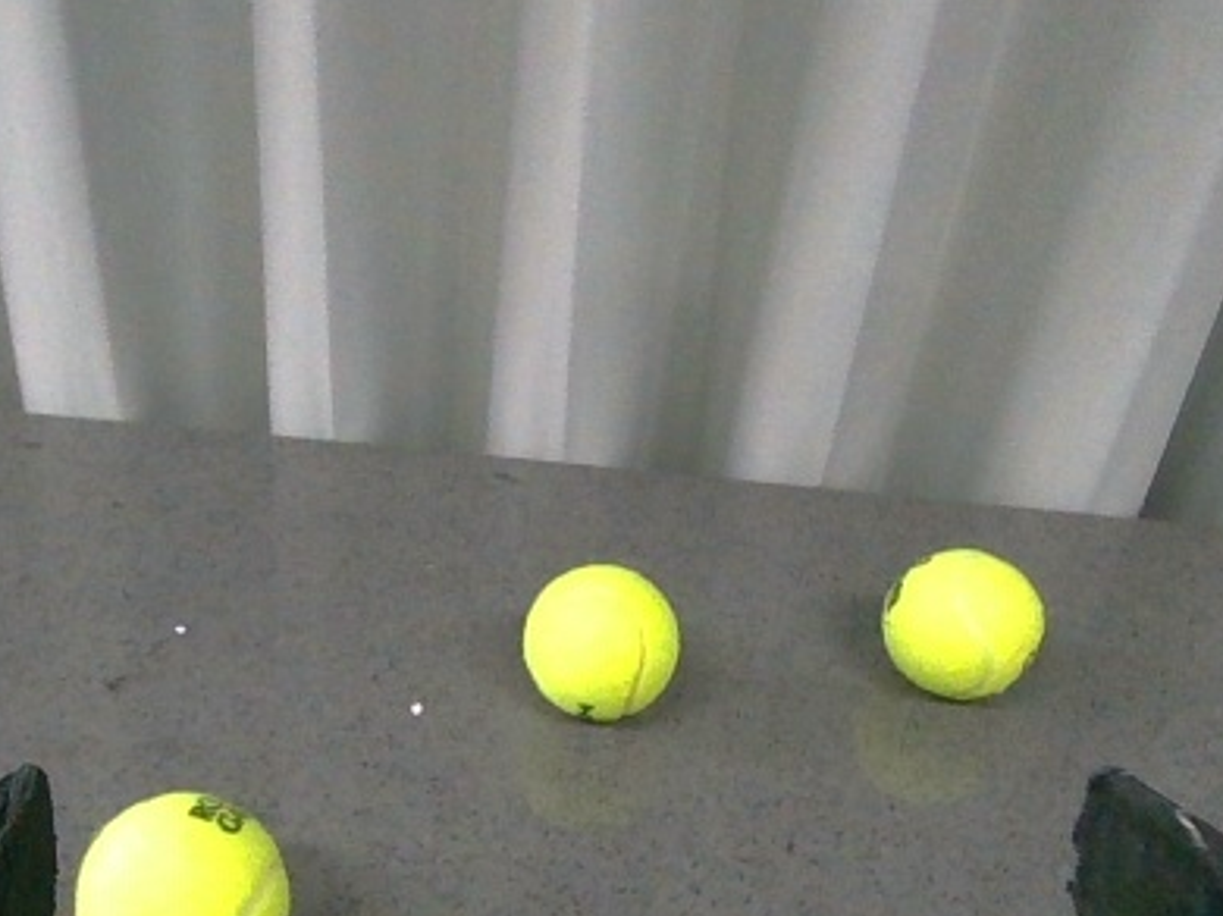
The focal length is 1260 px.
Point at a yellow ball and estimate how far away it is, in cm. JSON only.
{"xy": [183, 895], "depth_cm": 37.3}
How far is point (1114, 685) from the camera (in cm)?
59.0
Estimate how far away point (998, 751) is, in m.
0.542
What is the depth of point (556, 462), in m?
0.756
